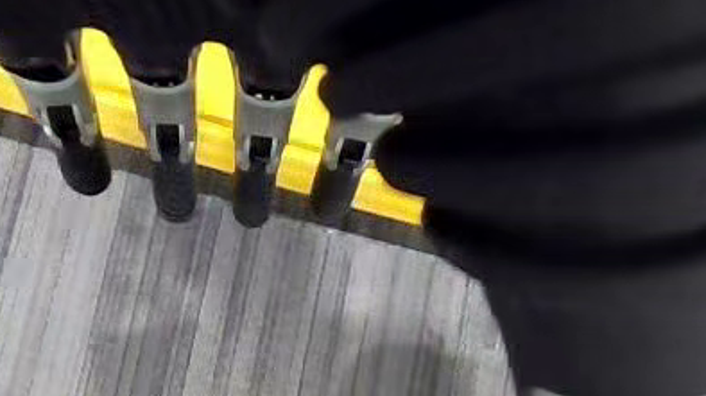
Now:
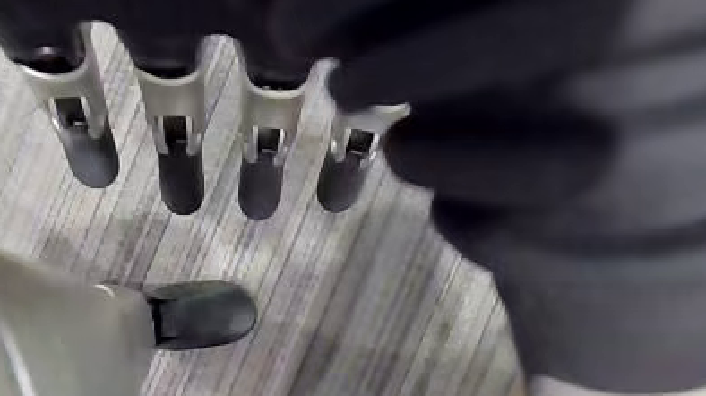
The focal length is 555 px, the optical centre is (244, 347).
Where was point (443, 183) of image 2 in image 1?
on the gripper
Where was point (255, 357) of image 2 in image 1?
out of view
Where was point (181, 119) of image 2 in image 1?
on the gripper
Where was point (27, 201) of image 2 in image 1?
out of view
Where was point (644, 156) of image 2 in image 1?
on the gripper
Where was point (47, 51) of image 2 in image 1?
on the gripper
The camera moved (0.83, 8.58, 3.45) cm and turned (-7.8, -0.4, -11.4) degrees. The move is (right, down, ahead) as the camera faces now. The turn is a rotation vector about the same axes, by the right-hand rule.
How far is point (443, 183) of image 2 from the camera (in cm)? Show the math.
In image 1: it moves with the camera, so can't triangulate
Depth ≈ 6.2 cm
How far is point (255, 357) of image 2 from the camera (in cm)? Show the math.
In image 1: out of view, so can't triangulate
Depth ≈ 53.9 cm
